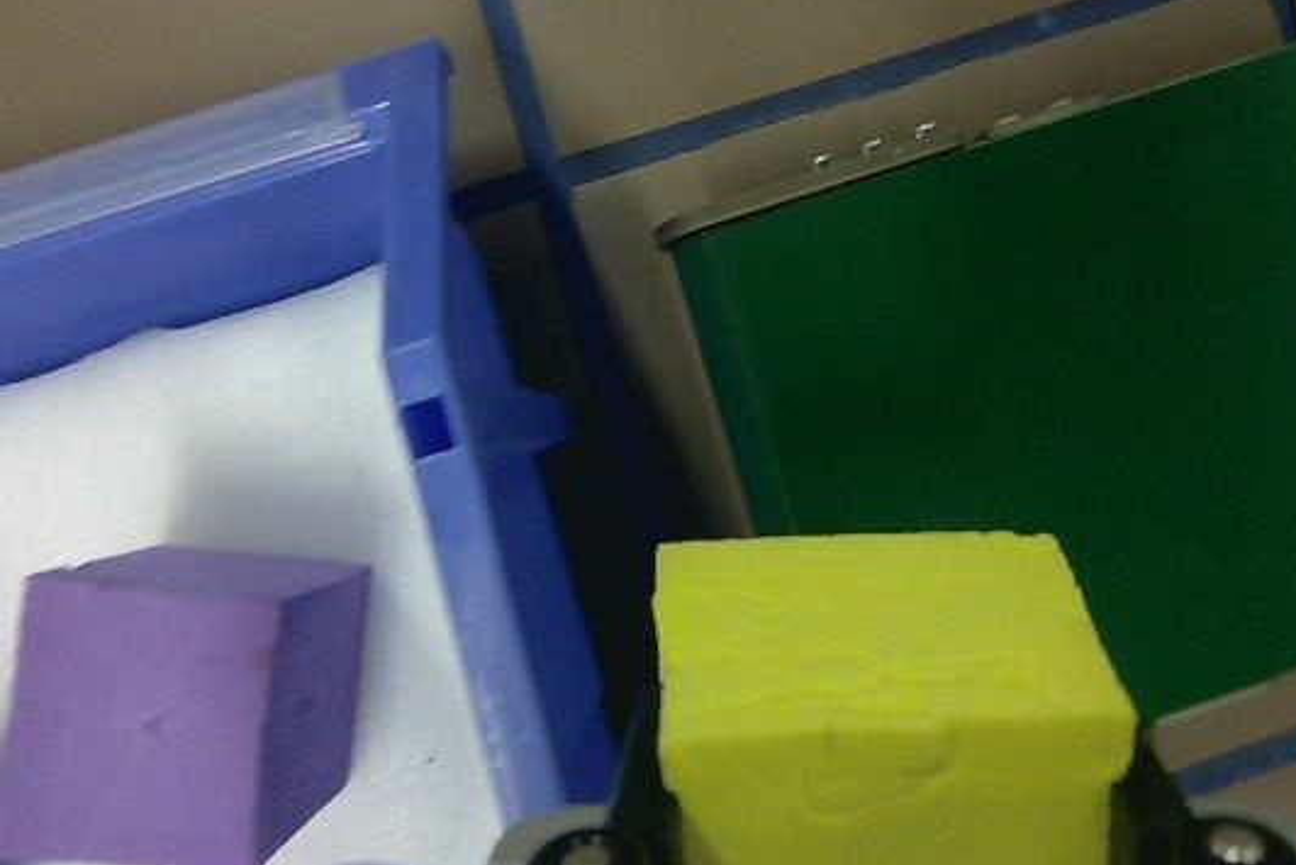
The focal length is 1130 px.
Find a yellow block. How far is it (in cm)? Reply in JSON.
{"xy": [895, 710], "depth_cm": 12.5}
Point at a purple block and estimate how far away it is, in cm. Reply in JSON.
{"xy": [186, 678], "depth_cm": 24.6}
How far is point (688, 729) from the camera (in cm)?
12.5
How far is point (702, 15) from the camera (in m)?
0.357
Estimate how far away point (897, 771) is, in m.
0.124
